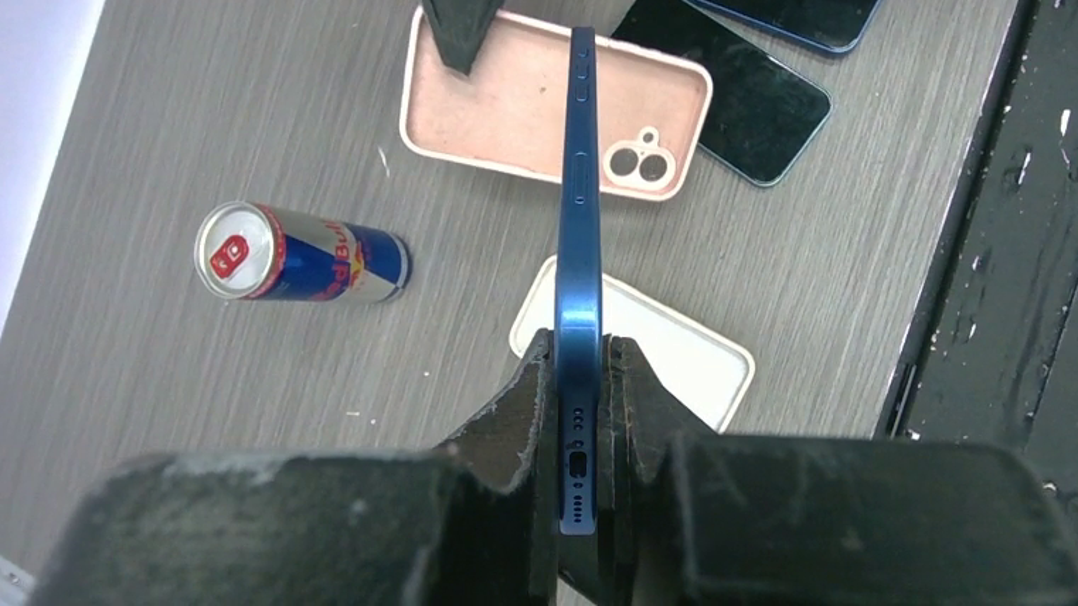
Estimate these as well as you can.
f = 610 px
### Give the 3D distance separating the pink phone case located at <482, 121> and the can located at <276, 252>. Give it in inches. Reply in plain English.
The vector from the pink phone case located at <482, 121> to the can located at <276, 252> has a length of 5.0 inches.

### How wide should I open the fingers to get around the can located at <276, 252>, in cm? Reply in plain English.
The can located at <276, 252> measures 4.8 centimetres across.

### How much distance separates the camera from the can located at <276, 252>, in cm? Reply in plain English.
The can located at <276, 252> sits 31.8 centimetres from the camera.

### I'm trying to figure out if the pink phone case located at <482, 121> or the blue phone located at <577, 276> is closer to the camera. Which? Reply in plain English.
Comparing the pink phone case located at <482, 121> and the blue phone located at <577, 276>, the smaller distance from the camera belongs to the blue phone.

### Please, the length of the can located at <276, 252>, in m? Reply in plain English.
Taking its longest dimension, the can located at <276, 252> measures about 0.131 metres.

